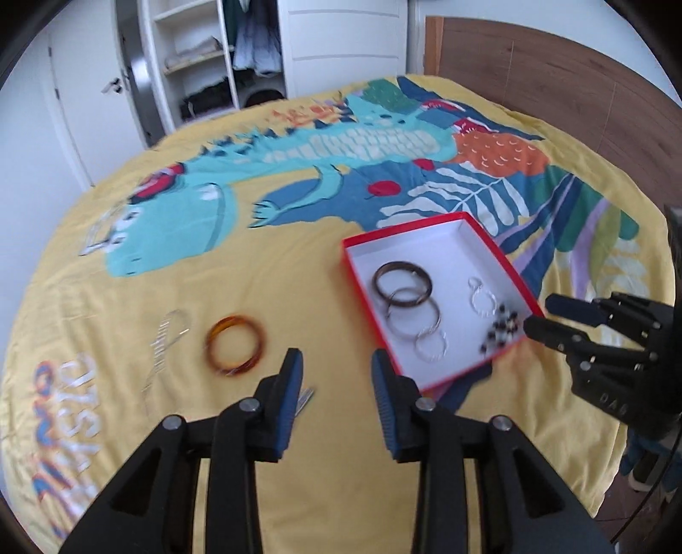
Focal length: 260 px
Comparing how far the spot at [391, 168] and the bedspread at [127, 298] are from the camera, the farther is the spot at [391, 168].
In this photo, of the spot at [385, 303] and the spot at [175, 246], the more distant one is the spot at [175, 246].
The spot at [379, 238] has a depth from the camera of 0.346 metres.
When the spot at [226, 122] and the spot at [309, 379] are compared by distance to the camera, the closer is the spot at [309, 379].
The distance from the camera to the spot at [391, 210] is 0.411 metres.
